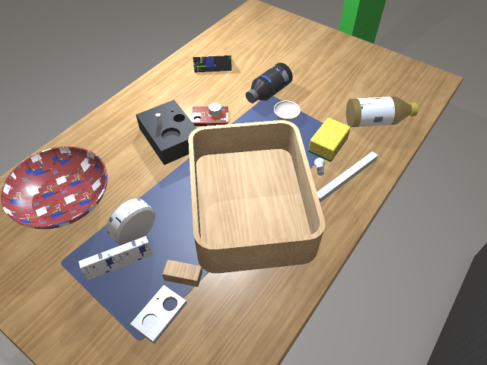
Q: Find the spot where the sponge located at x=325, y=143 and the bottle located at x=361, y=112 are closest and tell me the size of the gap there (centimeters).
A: 2
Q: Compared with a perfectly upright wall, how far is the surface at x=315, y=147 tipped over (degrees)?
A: 0
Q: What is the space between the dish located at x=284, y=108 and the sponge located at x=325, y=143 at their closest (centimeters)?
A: 7
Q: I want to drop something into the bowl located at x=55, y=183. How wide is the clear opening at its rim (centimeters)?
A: 19
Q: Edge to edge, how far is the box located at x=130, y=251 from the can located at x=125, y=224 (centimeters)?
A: 1
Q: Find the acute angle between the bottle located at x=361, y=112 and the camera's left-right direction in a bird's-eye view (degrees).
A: 5
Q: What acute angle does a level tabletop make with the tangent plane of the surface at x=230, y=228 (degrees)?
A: 0
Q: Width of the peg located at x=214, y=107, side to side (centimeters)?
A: 3
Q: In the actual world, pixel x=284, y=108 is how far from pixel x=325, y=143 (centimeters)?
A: 17
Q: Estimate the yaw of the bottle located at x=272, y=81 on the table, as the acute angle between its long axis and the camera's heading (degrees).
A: 42
